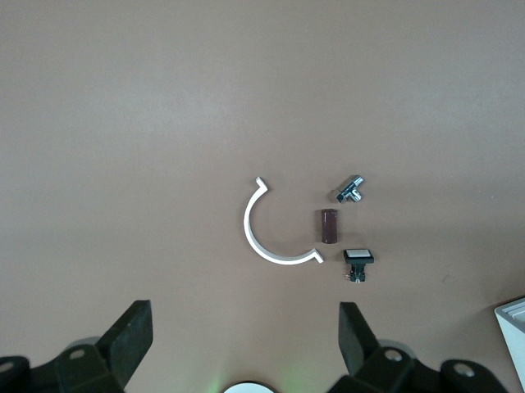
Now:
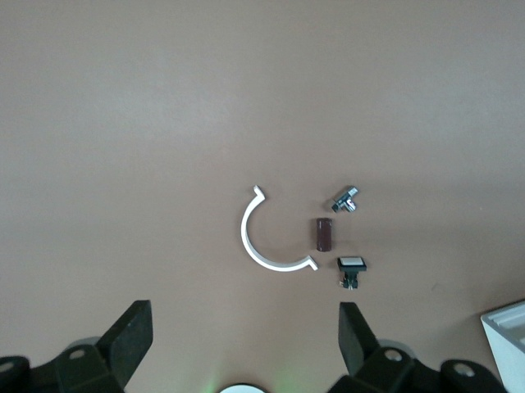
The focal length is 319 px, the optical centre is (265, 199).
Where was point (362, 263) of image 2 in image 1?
[370, 255]
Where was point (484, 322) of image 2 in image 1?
[498, 315]
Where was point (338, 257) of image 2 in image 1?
[344, 249]
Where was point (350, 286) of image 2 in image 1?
[357, 279]
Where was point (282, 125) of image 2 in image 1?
[284, 114]
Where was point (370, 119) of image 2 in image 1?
[374, 106]
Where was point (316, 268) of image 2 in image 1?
[321, 261]
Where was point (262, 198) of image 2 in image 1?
[265, 190]
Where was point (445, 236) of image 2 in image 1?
[454, 225]
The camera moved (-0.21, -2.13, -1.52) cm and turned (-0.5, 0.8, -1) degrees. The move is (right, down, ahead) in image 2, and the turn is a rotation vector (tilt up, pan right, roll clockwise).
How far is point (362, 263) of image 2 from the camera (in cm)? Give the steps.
In image 1: (370, 255)
Lens distortion: small
Corrected for the turn = (370, 255) rotated by (0.5, -0.8, 1) degrees = (364, 254)
Parallax in y = 254 − 263 = -9 px, too small to triangulate
Depth by eye ≈ 60.5 cm
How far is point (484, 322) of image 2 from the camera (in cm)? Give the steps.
In image 1: (498, 315)
Lens distortion: small
Corrected for the turn = (498, 315) rotated by (0.5, -0.8, 1) degrees = (489, 315)
Parallax in y = 315 − 322 = -7 px, too small to triangulate
Depth by eye ≈ 61.3 cm
